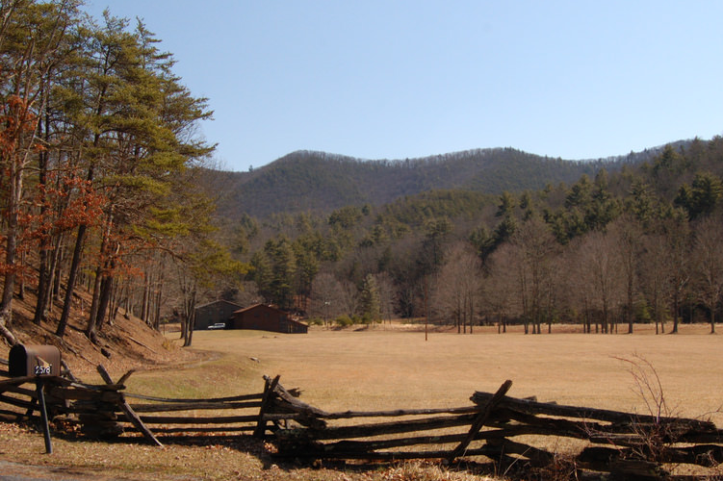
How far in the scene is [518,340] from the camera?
68.3m

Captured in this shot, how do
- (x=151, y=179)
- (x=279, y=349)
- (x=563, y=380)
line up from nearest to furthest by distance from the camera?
1. (x=151, y=179)
2. (x=563, y=380)
3. (x=279, y=349)

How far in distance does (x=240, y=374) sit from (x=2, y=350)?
12.2m

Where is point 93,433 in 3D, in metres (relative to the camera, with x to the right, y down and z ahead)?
(-4.59, 3.32, 11.17)

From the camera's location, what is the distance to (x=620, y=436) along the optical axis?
793 cm

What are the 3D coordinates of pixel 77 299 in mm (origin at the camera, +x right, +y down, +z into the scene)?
(-16027, 3353, 36852)

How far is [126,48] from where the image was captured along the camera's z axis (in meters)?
28.1

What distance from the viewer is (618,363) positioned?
134 feet

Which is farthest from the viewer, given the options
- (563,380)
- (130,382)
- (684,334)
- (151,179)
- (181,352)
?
(684,334)

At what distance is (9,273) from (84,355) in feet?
18.7

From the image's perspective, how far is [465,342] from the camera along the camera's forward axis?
6411 centimetres

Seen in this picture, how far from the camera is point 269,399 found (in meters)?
11.0

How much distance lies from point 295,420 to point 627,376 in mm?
27132

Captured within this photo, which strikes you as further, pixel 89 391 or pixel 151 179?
pixel 151 179

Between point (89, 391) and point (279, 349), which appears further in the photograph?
point (279, 349)

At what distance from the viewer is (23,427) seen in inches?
463

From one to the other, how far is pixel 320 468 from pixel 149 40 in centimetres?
2585

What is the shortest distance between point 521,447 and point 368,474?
2.25 m

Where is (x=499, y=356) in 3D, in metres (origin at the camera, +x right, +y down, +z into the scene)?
(10.01, 8.43, 46.95)

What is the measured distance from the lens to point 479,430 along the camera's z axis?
9.71 metres

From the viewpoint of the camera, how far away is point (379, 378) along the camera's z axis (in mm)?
33423

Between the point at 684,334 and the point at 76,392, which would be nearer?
the point at 76,392

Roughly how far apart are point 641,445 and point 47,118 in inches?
1072
